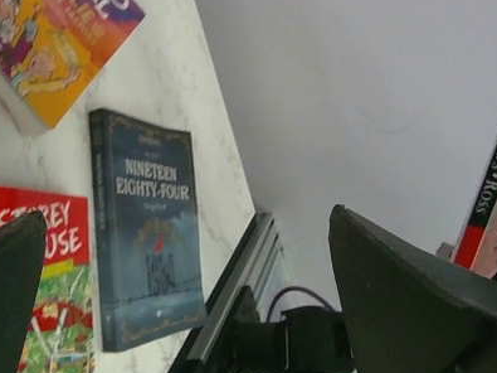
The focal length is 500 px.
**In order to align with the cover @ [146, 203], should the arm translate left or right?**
left

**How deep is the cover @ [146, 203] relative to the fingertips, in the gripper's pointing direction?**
about 18.9 centimeters

